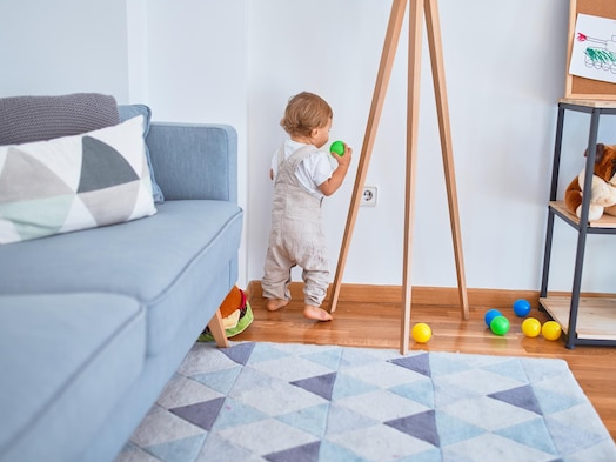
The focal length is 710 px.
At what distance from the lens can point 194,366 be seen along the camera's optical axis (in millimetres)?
2162

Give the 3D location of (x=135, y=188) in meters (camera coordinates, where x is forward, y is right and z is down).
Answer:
(1.85, -0.45, -0.11)

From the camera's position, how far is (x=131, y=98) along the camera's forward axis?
244 centimetres

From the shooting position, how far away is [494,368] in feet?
7.17

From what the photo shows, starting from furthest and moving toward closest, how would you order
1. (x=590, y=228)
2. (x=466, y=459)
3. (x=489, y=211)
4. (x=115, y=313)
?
(x=489, y=211) → (x=590, y=228) → (x=466, y=459) → (x=115, y=313)

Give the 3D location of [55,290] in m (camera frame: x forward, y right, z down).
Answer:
(1.35, -0.48, 0.11)

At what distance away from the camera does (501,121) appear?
8.76 feet

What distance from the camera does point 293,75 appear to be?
269cm

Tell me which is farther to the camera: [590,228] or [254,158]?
[254,158]

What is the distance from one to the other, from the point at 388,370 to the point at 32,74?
1.55m

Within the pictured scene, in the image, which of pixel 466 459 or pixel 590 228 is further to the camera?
pixel 590 228

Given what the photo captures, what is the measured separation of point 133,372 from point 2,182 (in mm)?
633

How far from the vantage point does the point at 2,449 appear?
86cm

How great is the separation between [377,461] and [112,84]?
154 cm

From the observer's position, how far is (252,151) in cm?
276

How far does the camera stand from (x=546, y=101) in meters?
2.64

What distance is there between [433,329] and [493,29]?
3.70 ft

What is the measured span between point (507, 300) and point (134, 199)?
1.61 m

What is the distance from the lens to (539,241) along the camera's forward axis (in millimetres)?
2763

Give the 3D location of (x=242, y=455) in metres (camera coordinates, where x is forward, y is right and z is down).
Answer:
(1.67, -0.15, 0.53)

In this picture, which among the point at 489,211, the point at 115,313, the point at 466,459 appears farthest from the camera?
the point at 489,211

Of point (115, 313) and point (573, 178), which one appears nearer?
point (115, 313)

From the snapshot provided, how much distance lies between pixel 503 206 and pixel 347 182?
62cm
